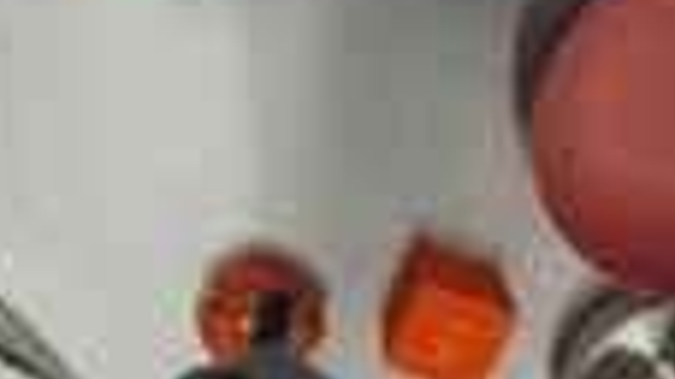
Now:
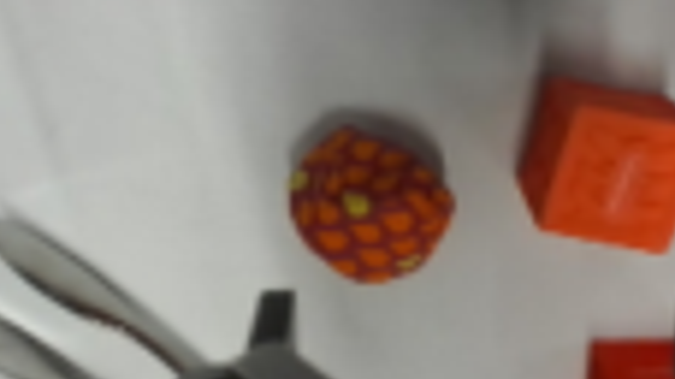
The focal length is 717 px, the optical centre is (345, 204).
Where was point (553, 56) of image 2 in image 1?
[423, 230]
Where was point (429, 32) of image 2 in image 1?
[330, 196]
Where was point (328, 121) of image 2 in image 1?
[241, 247]
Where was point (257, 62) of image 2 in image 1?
[193, 192]
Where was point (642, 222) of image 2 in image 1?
[461, 372]
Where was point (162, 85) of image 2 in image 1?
[113, 195]
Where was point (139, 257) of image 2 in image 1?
[67, 323]
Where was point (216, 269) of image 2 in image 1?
[129, 343]
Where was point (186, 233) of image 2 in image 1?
[110, 311]
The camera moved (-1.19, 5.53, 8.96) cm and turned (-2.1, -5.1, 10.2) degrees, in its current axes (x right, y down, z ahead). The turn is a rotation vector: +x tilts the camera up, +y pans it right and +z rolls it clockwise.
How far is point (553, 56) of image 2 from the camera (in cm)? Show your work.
Match in image 1: (423, 230)
Lens distortion: small
With the camera's turn undone = (423, 230) rotated by (2.1, 5.1, -10.2) degrees = (489, 184)
Parallax in y = 184 − 56 = 128 px
Pixels from centre = 184 − 204 = -20 px
Depth = (focal length × move down − pixels from centre × move ahead) / parallax = (717 × 5.53 − (-20) × 8.96) / 128 = (3965.01 − (-179.2)) / 128 = 4144.21 / 128 = 32.4 cm
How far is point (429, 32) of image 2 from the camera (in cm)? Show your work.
Match in image 1: (330, 196)
Lens distortion: small
With the camera's turn undone = (330, 196) rotated by (2.1, 5.1, -10.2) degrees = (390, 167)
Parallax in y = 167 − 32 = 135 px
Pixels from centre = 167 − 204 = -37 px
Depth = (focal length × move down − pixels from centre × move ahead) / parallax = (717 × 5.53 − (-37) × 8.96) / 135 = (3965.01 − (-331.52)) / 135 = 4296.53 / 135 = 31.8 cm
